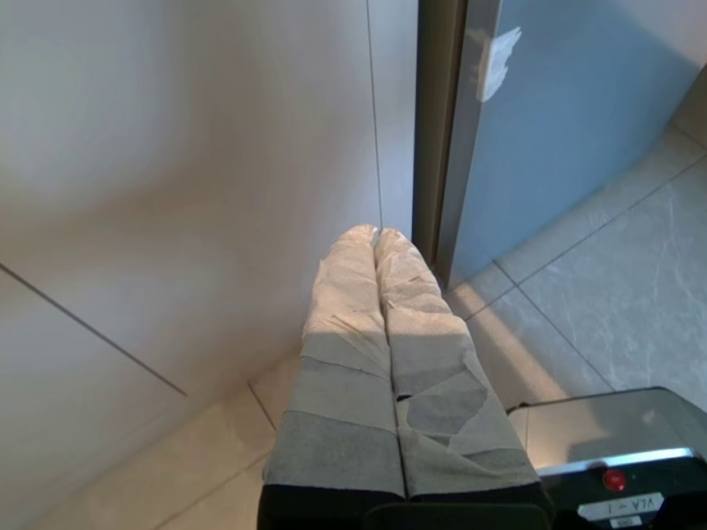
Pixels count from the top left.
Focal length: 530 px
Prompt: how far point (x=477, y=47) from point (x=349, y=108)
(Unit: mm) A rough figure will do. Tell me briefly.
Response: Looks like 166 millimetres.

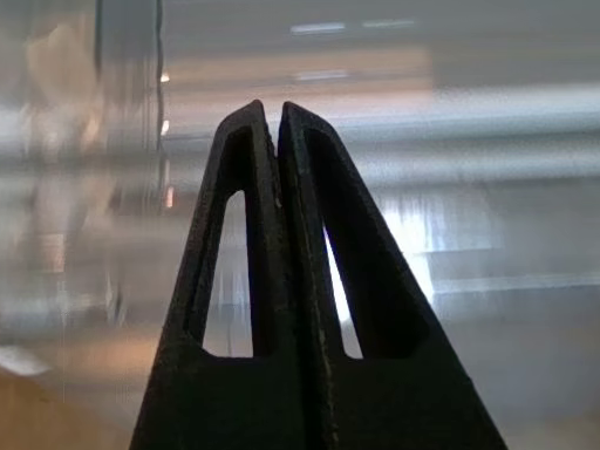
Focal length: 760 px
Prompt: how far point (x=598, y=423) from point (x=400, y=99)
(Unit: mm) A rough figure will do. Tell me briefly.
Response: Looks like 944 millimetres.

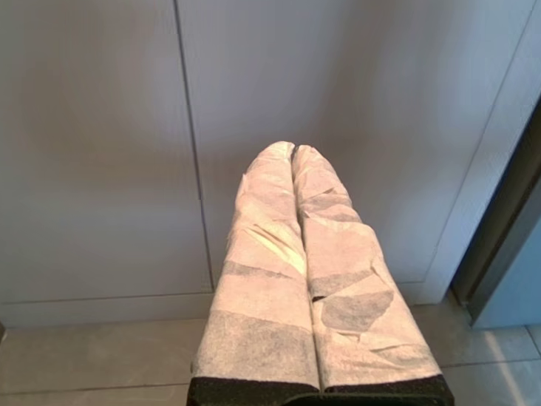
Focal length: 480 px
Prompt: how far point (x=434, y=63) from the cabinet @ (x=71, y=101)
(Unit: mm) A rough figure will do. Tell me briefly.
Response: Looks like 523 millimetres.

